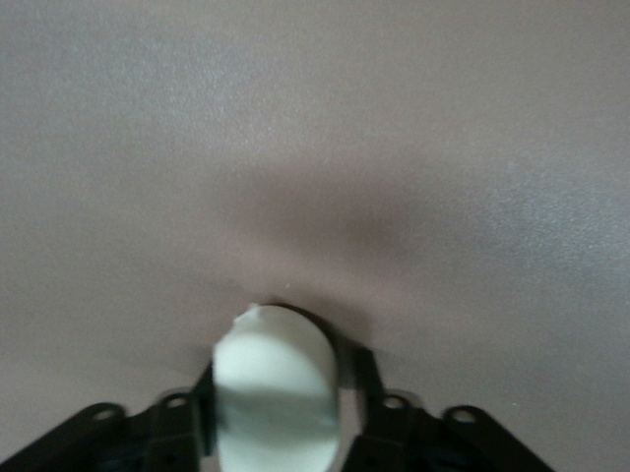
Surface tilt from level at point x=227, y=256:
0 degrees
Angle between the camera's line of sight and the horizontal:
78 degrees
